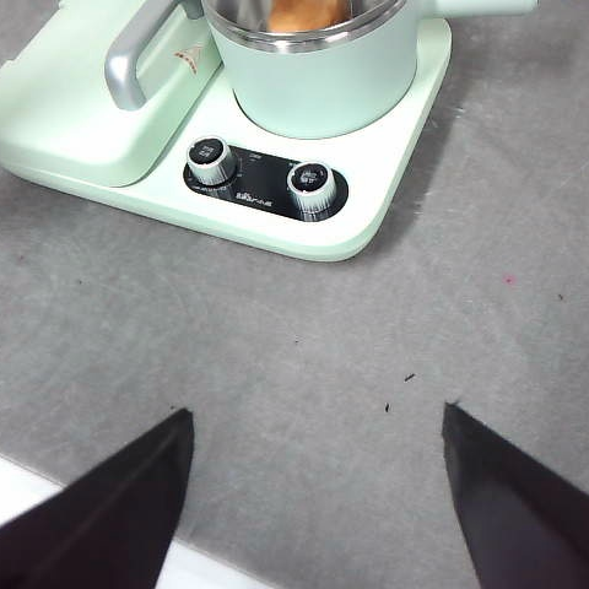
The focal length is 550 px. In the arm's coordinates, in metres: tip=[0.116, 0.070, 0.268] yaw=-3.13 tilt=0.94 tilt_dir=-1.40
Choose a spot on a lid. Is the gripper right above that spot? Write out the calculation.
Lid: pixel (48, 115)
Where the gripper would land: (401, 560)
Offset right in the picture ~ -0.247 m
Offset up in the picture ~ 0.309 m
Picture right, in the arm's axes = (cos(yaw), sin(yaw)) = (cos(-3.13), sin(-3.13)) = (-1.000, -0.012)
Picture up, in the arm's axes = (-sin(yaw), cos(yaw)) = (0.012, -1.000)
Move = offset right * picture right + offset up * picture up = -0.247 * (-1.000, -0.012) + 0.309 * (0.012, -1.000) = (0.251, -0.306) m
New position = tip + move = (0.116, 0.070) + (0.251, -0.306) = (0.367, -0.236) m
Length of the move = sqrt(0.251**2 + (-0.306)**2) = 0.396 m
Lined up (within 0.02 m)? 0.396 >= 0.02, so no
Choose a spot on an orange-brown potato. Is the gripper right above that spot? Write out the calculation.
Orange-brown potato: pixel (290, 23)
Where the gripper would land: (401, 560)
Offset right in the picture ~ -0.043 m
Offset up in the picture ~ 0.317 m
Picture right, in the arm's axes = (cos(yaw), sin(yaw)) = (cos(-3.13), sin(-3.13)) = (-1.000, -0.012)
Picture up, in the arm's axes = (-sin(yaw), cos(yaw)) = (0.012, -1.000)
Move = offset right * picture right + offset up * picture up = -0.043 * (-1.000, -0.012) + 0.317 * (0.012, -1.000) = (0.047, -0.316) m
New position = tip + move = (0.116, 0.070) + (0.047, -0.316) = (0.163, -0.246) m
Length of the move = sqrt(0.047**2 + (-0.316)**2) = 0.319 m
Lined up (within 0.02 m)? 0.319 >= 0.02, so no
